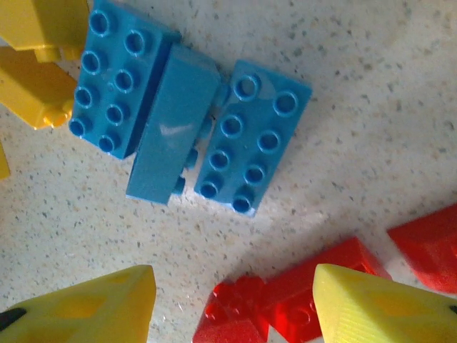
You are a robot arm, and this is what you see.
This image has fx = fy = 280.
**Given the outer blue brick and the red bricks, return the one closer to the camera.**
Looks like the outer blue brick.

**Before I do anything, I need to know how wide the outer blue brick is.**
Around 30 mm, I'd say.

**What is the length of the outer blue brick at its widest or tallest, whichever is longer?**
Around 61 mm long.

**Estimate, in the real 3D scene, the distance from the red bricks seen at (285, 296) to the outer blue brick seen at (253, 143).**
Roughly 84 mm in a straight line.

